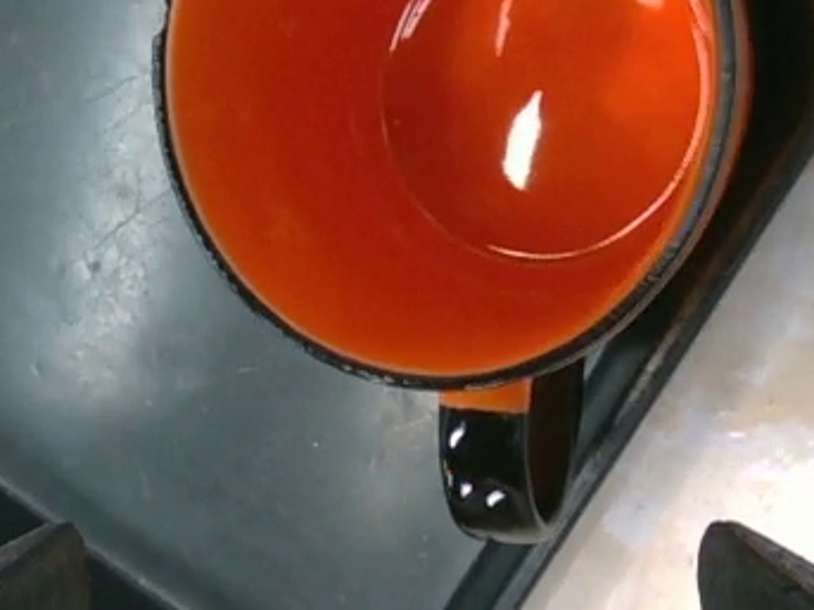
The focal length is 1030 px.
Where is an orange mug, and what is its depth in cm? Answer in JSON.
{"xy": [456, 55], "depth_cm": 22.0}
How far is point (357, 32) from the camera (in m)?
0.207
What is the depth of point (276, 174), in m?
0.182
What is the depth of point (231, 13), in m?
0.165
